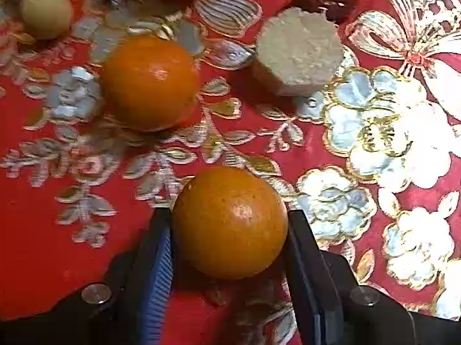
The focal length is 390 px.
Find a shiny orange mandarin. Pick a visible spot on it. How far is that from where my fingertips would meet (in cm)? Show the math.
Where the fingertips would meet: at (227, 225), depth ≈ 12.9 cm
Shiny orange mandarin: at (229, 220), depth ≈ 9.9 cm
Forward = object depth - fingertip depth = 9.9 - 12.9 = -3.0 cm
Right of the fingertips ≈ 0.0 cm
Down from the fingertips ≈ -1.0 cm
Straight-line distance = √(forward² + right² + down²) = √((-3.0)² + 0.0² + (-1.0)²) = 3.2 cm
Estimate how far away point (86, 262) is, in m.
0.130
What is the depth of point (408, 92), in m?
0.147
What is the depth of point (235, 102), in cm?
15.1
